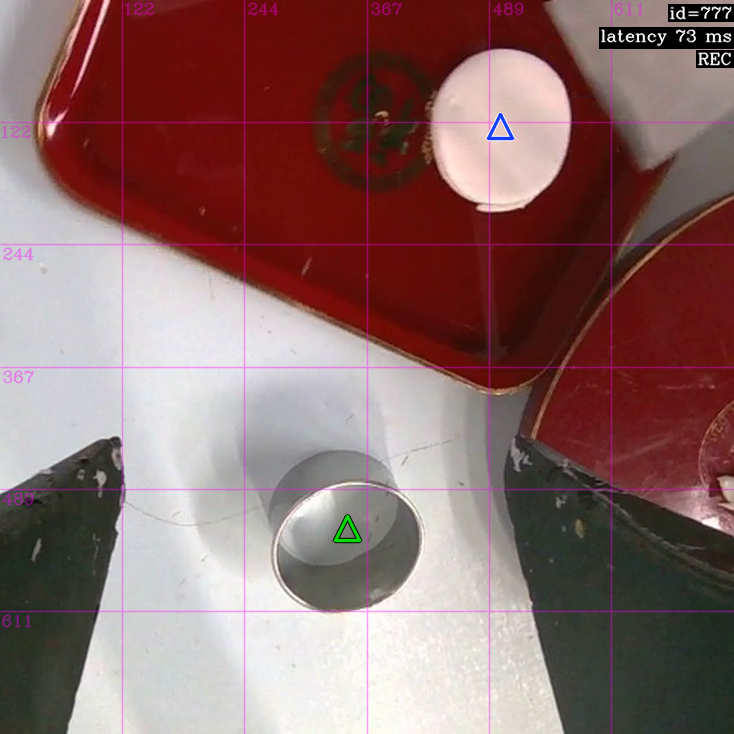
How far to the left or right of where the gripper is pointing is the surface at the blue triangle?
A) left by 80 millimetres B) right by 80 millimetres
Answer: B)
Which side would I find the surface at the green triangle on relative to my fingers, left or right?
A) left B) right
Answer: B)
